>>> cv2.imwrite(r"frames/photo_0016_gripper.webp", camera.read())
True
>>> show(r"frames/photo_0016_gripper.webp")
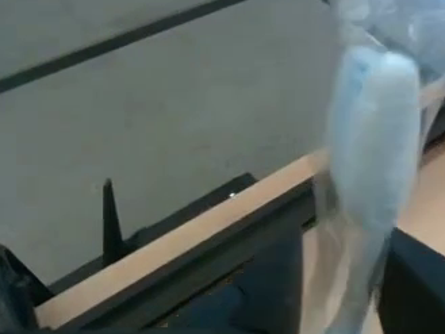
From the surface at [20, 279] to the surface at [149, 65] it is 160 centimeters.
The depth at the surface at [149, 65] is 175 centimeters.
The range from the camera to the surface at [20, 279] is 22 centimeters.
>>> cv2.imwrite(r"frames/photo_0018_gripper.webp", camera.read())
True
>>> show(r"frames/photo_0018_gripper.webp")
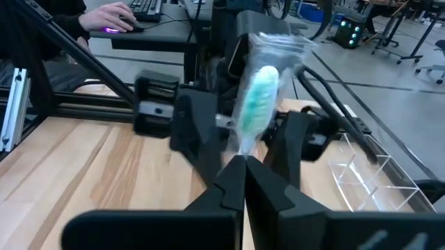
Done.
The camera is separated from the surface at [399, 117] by 253 centimeters.
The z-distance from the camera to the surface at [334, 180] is 44 centimeters.
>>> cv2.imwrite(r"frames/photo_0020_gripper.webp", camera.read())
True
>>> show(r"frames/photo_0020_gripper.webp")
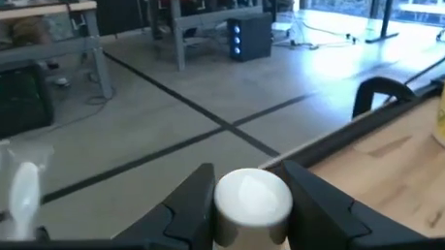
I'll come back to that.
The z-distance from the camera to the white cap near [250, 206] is 8 centimeters.
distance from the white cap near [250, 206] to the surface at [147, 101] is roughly 293 centimeters
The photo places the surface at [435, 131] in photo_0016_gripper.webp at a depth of 27 centimeters.
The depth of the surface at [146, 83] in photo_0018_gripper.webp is 18 centimeters.
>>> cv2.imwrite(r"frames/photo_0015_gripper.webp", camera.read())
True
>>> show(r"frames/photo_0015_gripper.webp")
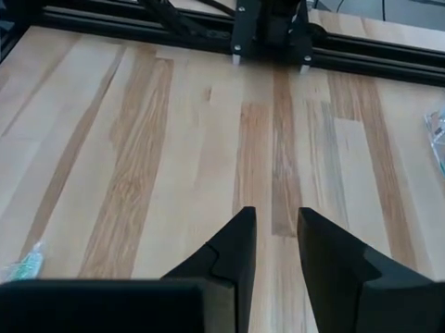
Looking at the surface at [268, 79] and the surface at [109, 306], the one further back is the surface at [268, 79].
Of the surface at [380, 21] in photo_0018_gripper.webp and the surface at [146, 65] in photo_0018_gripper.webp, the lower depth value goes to the surface at [146, 65] in photo_0018_gripper.webp.
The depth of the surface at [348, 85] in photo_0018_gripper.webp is 304 centimeters.
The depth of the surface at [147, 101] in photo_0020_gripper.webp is 292 centimeters.
